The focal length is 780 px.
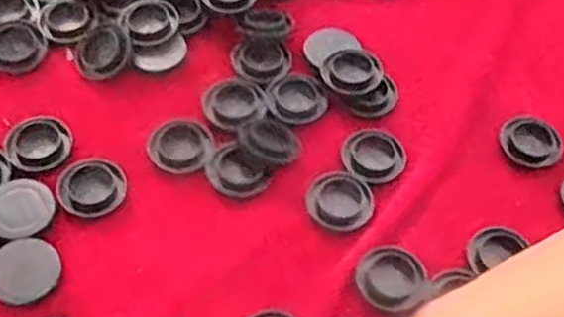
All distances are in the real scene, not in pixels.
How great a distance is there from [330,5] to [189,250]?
0.177 meters

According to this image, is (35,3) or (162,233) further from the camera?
(35,3)

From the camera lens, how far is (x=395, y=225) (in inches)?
15.36

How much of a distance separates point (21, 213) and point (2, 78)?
0.294 ft

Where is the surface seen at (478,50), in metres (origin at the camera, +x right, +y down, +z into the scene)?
(0.115, -0.064, 0.459)

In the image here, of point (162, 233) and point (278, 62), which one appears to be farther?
point (278, 62)

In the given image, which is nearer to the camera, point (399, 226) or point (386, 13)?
point (399, 226)

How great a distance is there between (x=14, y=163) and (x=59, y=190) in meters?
0.031

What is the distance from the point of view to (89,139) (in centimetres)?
41.0

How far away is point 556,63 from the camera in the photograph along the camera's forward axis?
0.460 meters

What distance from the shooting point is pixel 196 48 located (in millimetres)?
444

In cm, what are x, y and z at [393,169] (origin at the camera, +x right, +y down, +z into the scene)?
(5.8, 0.6, 40.8)

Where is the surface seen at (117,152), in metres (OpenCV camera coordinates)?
(-0.085, -0.003, 0.406)

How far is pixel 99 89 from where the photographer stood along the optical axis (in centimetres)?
42.9

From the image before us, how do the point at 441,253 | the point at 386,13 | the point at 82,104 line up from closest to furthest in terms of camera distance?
the point at 441,253 < the point at 82,104 < the point at 386,13

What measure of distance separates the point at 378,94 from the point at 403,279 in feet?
0.373

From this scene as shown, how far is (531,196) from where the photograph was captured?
1.335 feet

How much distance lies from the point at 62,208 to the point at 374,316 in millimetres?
160

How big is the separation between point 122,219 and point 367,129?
0.137 metres

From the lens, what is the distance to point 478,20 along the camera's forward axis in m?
0.475

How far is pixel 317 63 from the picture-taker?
0.440m

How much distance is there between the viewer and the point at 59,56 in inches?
17.31

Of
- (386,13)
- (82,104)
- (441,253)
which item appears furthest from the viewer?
(386,13)
